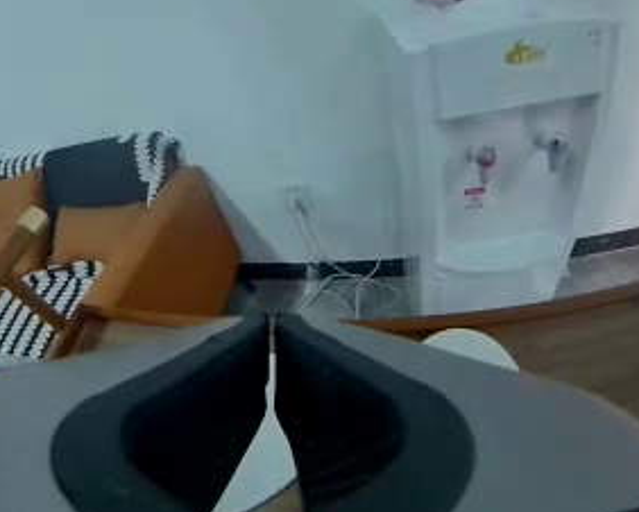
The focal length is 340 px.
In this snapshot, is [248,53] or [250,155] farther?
[250,155]

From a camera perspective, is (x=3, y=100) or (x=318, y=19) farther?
(x=3, y=100)

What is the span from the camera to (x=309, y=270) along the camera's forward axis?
1164mm

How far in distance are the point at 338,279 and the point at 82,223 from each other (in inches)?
32.31

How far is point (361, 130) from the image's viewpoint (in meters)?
0.750

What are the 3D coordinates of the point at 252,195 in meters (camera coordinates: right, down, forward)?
(-0.188, -0.165, 0.948)

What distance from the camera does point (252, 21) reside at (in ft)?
1.870

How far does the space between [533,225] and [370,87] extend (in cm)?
42.0

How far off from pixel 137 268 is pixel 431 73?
24.97 inches

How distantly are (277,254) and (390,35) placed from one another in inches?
32.62

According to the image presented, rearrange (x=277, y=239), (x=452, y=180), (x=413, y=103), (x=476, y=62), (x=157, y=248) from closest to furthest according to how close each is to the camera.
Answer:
1. (x=476, y=62)
2. (x=413, y=103)
3. (x=452, y=180)
4. (x=157, y=248)
5. (x=277, y=239)

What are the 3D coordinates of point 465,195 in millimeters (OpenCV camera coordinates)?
(236, -87, 534)

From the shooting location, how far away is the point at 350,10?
0.542 m

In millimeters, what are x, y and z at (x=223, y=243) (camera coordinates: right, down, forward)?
(-287, -30, 1016)

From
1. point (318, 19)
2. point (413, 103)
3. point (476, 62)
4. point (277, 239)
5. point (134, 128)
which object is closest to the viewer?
point (476, 62)

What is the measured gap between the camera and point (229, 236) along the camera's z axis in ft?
3.478

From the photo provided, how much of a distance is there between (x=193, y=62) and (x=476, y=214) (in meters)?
0.665

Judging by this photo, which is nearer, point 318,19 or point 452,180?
point 452,180

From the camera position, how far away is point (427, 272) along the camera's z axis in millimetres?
645

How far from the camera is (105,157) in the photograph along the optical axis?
2.692 feet

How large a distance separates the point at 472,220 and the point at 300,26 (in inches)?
19.44

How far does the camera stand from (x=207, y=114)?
2.470ft

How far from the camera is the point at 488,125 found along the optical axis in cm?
41.4
